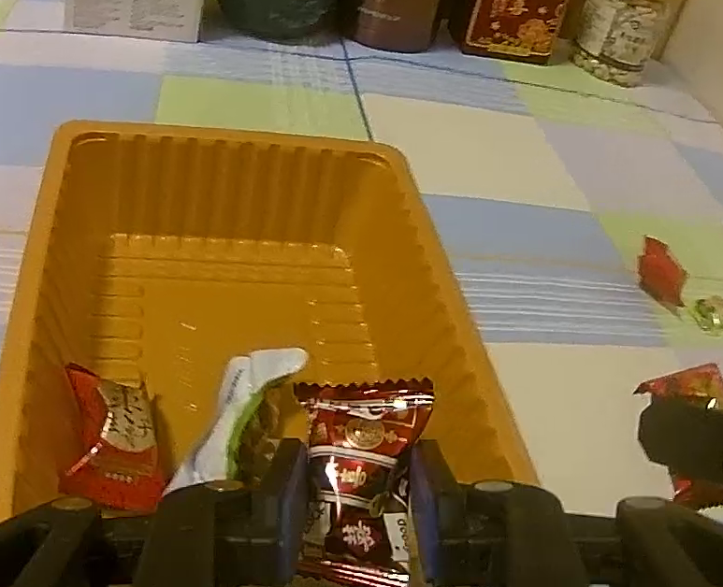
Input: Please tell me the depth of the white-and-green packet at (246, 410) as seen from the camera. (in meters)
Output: Maybe 0.310 meters.
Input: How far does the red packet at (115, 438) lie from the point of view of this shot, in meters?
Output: Roughly 0.277 meters from the viewpoint.
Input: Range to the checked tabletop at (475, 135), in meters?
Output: The camera is 0.599 meters from the checked tabletop at (475, 135).
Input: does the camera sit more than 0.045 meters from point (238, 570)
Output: yes
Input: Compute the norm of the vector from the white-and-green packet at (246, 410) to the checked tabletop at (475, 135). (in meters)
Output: Somewhere around 0.379 meters.
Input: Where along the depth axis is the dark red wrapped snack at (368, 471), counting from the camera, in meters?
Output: Roughly 0.149 meters.
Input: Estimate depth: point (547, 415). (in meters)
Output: Somewhere near 0.385 meters.
